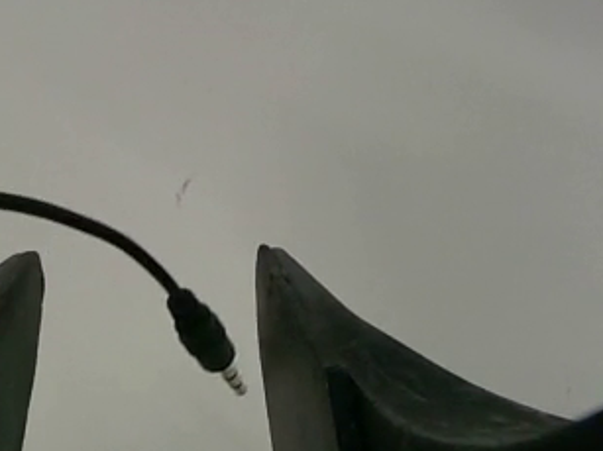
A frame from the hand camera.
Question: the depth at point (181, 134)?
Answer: ~0.348 metres

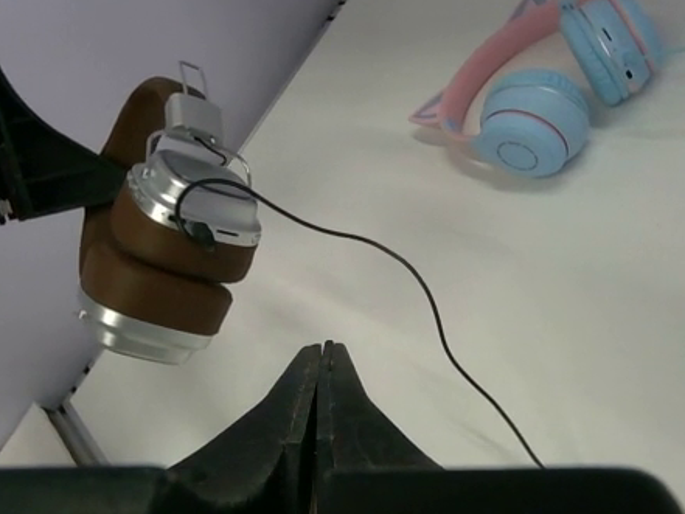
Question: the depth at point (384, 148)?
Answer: ~0.636 metres

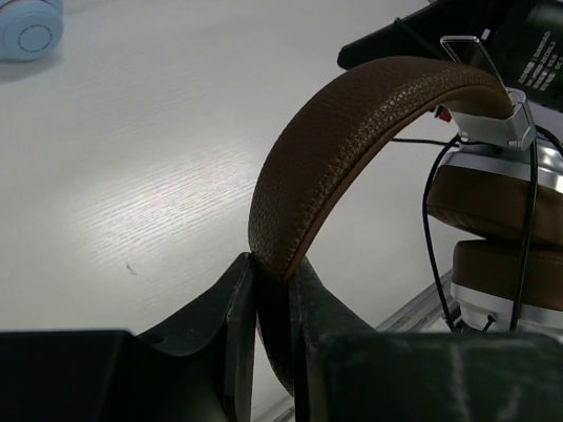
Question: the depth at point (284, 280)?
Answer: ~0.113 metres

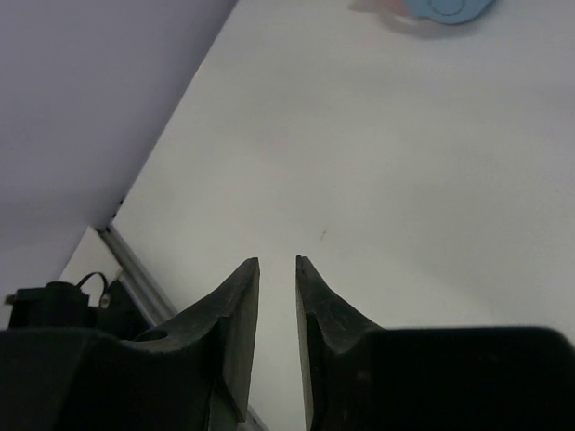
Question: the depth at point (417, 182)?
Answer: ~0.335 metres

